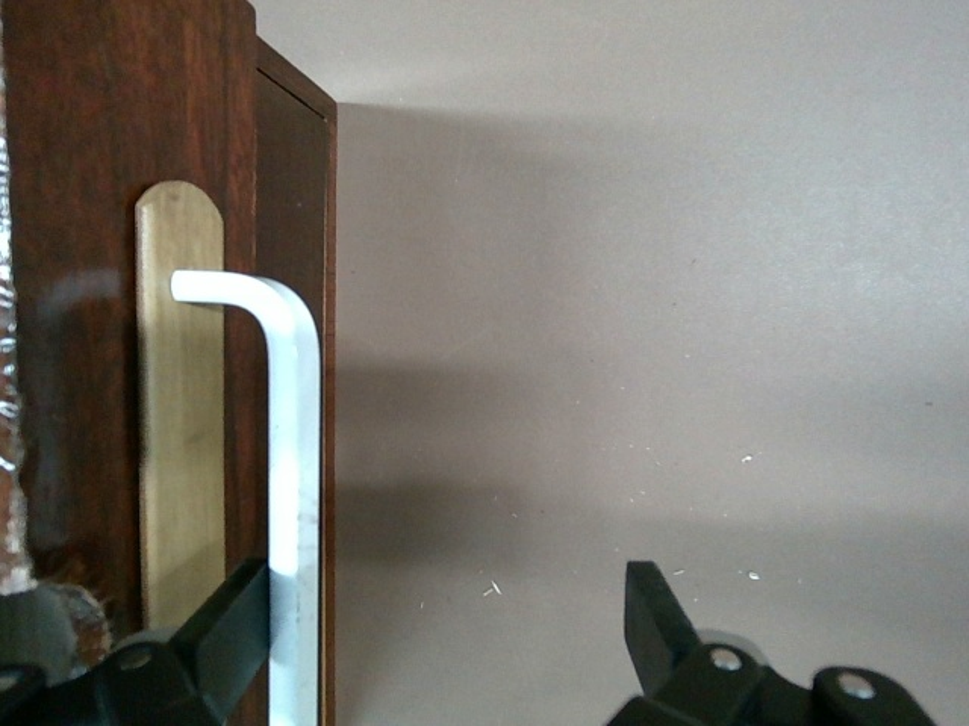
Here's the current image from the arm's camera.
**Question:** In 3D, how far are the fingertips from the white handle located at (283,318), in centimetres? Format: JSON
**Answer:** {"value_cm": 8.8}

